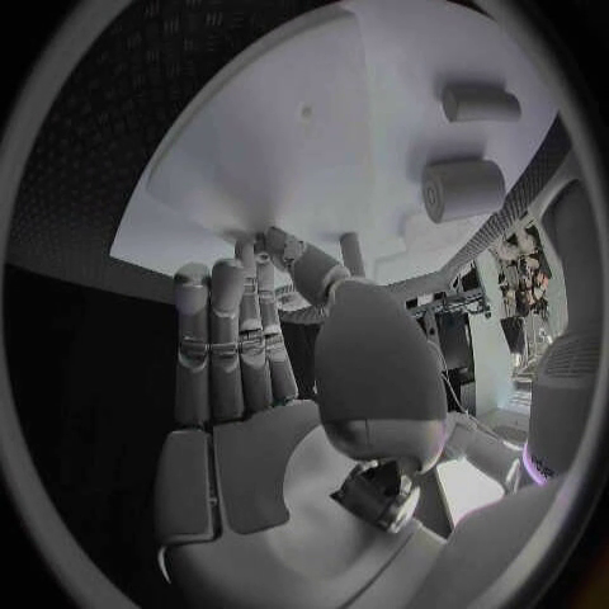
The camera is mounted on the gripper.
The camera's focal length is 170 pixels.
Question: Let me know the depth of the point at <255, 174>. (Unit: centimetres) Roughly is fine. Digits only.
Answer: 8

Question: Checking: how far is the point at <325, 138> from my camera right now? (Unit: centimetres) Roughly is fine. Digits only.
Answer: 7

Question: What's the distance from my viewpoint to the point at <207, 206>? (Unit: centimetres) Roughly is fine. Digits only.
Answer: 8

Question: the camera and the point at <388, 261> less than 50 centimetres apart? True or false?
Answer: true

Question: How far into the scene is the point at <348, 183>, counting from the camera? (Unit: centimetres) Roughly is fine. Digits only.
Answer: 9

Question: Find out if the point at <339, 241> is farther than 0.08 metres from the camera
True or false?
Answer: true

